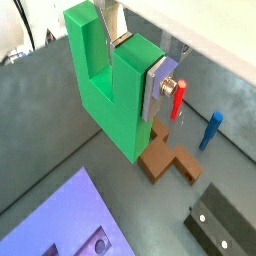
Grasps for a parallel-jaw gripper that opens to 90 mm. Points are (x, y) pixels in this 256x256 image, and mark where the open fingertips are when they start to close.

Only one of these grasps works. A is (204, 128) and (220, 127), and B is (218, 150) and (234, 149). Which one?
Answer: A

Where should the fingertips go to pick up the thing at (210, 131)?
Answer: [[204, 120], [221, 133]]

